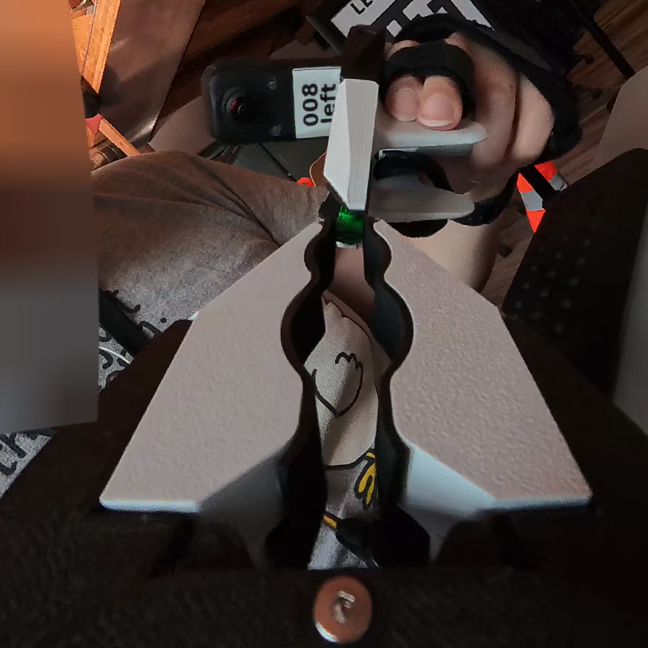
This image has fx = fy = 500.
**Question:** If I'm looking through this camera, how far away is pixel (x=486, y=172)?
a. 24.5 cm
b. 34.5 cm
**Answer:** a. 24.5 cm

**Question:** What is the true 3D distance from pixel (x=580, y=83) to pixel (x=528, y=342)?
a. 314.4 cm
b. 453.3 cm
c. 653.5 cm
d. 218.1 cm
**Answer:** b. 453.3 cm

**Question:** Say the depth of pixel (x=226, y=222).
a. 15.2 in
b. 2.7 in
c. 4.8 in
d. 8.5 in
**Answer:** a. 15.2 in

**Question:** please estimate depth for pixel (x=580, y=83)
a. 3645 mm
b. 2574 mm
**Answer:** a. 3645 mm

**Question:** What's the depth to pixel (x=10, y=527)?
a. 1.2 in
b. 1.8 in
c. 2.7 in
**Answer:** c. 2.7 in

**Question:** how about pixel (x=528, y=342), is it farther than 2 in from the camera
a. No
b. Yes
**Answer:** b. Yes

